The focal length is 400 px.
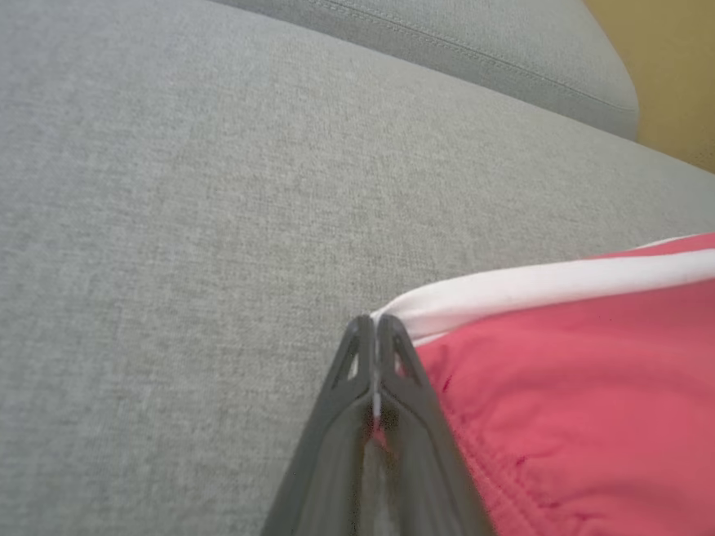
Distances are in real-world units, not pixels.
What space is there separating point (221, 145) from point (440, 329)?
4.00 inches

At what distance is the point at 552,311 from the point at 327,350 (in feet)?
0.268

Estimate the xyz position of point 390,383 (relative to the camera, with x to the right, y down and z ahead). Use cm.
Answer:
(0.7, 2.3, 7.9)

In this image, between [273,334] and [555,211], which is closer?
[273,334]

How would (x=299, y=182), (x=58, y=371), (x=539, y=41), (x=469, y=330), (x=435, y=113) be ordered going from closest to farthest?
(x=58, y=371) → (x=469, y=330) → (x=299, y=182) → (x=435, y=113) → (x=539, y=41)

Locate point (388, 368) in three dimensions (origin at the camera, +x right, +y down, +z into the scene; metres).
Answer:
(0.007, 0.021, 0.083)

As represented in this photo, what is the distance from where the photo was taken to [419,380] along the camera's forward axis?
82 millimetres

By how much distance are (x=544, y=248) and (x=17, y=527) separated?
188mm

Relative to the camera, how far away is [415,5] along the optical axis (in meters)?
0.371

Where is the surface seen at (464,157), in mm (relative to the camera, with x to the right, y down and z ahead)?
(52, -53, 195)

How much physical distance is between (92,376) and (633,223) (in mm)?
248

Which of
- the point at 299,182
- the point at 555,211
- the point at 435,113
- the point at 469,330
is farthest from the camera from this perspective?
the point at 435,113

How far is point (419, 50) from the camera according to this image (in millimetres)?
376

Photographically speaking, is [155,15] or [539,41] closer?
[155,15]

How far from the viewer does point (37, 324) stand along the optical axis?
0.317 ft

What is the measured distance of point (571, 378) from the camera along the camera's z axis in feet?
0.385

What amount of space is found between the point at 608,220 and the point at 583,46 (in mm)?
364

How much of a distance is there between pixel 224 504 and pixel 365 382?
4.5 cm

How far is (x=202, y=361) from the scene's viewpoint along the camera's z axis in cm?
10.3

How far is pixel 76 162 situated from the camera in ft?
0.415

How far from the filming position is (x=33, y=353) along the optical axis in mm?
93

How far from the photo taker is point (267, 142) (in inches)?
6.18

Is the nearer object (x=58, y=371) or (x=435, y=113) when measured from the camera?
(x=58, y=371)
